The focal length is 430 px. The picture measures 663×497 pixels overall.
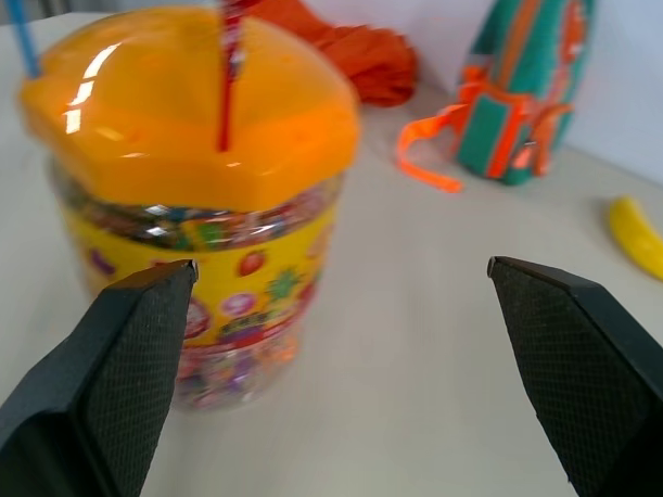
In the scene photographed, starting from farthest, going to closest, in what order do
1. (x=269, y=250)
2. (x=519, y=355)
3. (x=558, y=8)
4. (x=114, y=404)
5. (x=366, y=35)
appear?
(x=366, y=35), (x=558, y=8), (x=269, y=250), (x=519, y=355), (x=114, y=404)

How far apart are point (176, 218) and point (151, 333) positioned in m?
0.088

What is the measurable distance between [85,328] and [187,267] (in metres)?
0.031

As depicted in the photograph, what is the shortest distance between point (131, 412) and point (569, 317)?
2.92 inches

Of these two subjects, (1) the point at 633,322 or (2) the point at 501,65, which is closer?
(1) the point at 633,322

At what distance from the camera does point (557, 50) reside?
48.2 cm

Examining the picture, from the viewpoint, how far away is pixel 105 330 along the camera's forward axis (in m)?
0.065

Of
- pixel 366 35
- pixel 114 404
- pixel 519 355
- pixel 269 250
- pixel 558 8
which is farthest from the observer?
pixel 366 35

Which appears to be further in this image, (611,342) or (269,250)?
(269,250)

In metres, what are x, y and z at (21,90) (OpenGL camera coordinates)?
(-0.117, 0.059, -0.157)

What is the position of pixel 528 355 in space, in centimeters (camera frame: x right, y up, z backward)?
(4.0, -2.2, -8.7)

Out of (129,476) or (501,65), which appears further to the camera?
(501,65)

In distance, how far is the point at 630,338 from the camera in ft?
0.217

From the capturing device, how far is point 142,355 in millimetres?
72

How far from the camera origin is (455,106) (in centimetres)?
56.5

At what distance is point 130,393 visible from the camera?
2.65 inches

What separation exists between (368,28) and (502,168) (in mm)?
311

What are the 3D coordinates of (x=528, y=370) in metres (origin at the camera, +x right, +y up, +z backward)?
(0.040, -0.025, -0.087)

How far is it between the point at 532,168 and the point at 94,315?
0.558 m

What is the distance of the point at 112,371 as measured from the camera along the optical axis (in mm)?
62

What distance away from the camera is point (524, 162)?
521 millimetres

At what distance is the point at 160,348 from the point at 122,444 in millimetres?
19

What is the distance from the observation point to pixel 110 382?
0.061 metres
